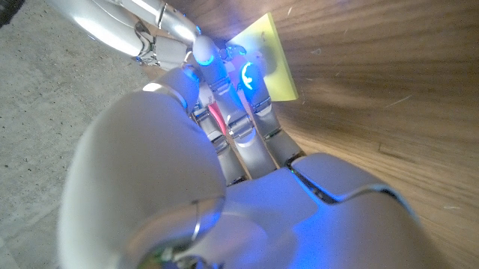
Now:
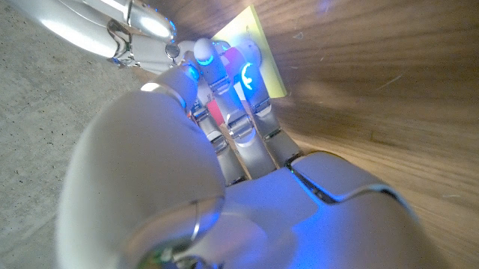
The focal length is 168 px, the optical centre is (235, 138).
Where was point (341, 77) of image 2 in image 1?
[354, 92]
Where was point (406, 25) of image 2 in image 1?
[418, 53]
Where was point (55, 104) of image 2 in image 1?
[66, 96]
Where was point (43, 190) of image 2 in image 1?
[49, 179]
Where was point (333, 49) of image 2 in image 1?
[348, 67]
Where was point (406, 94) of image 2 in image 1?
[415, 112]
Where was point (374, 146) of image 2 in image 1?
[381, 157]
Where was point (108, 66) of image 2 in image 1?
[118, 61]
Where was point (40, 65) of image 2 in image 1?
[54, 57]
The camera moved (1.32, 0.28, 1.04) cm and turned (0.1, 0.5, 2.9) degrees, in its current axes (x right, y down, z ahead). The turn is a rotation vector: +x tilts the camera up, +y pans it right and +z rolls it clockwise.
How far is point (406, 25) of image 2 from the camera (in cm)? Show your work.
Same point in image 1: (418, 53)
Lens distortion: small, but non-square pixels can throw off triangulation
Estimated depth ≈ 8.0 cm
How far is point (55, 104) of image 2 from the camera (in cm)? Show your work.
Same point in image 1: (66, 96)
Lens distortion: small
Corrected for the turn = (66, 96) rotated by (-0.1, -0.5, -2.9) degrees = (61, 105)
Parallax in x = 61 − 55 = 6 px, too small to triangulate
Estimated depth ≈ 69.0 cm
